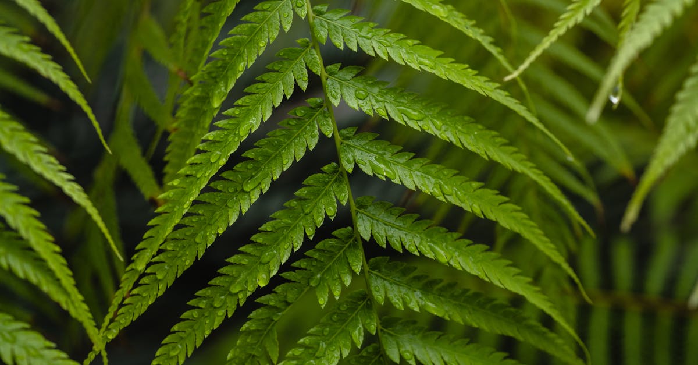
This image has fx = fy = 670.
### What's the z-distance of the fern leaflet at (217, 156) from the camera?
18.9 centimeters

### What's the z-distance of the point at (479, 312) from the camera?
20.3 centimeters

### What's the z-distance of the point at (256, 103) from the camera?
19.7 centimeters

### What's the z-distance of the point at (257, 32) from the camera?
20.2 centimeters

